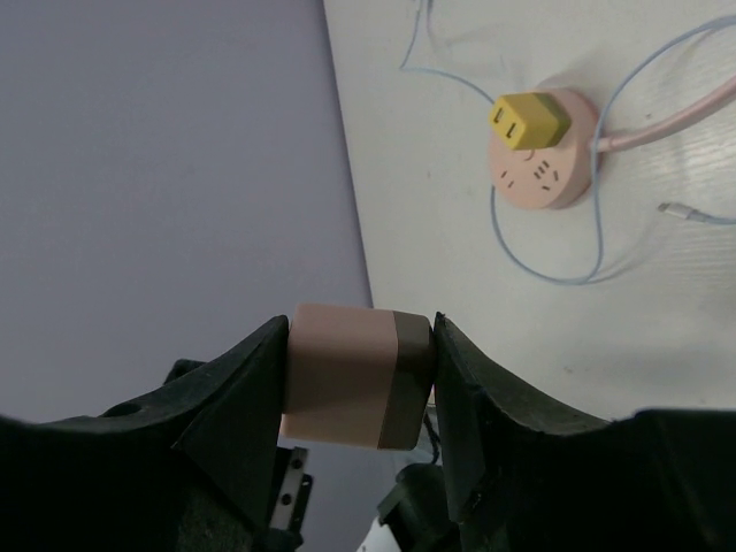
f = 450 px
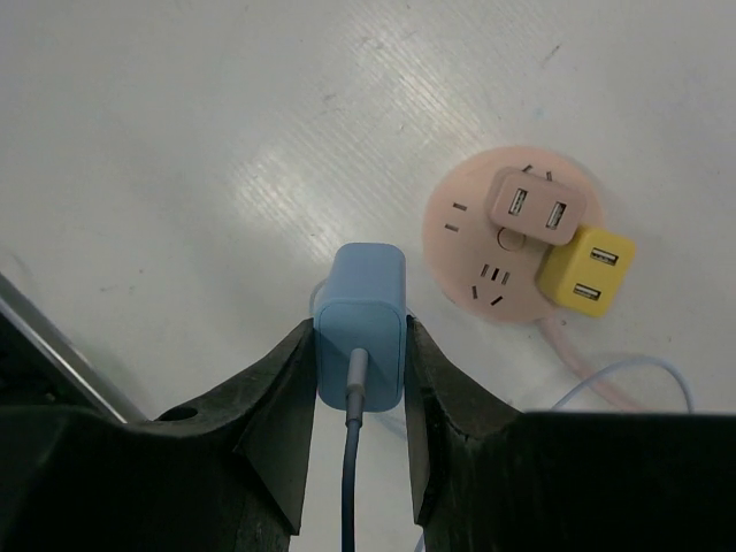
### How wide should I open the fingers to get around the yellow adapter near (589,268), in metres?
Roughly 0.038 m.

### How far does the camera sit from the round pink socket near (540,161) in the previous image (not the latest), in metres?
About 0.371 m.

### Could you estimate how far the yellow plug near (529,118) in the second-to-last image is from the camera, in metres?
Approximately 0.326 m.

